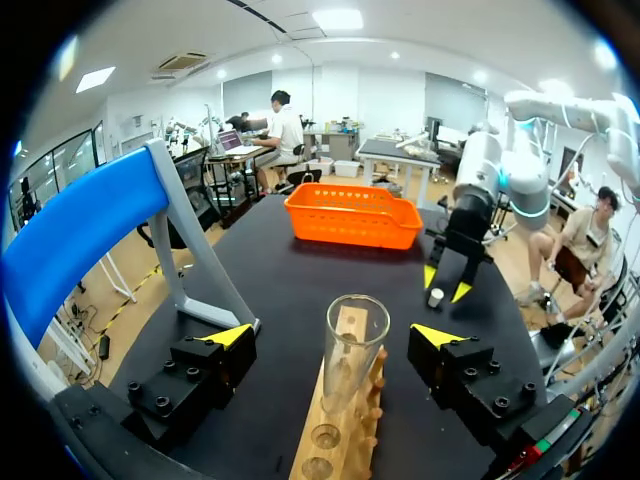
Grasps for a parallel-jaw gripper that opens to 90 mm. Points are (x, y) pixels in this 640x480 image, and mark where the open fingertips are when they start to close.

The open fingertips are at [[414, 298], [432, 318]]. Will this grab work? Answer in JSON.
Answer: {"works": false, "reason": "misses"}

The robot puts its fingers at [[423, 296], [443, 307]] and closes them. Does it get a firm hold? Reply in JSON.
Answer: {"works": true}

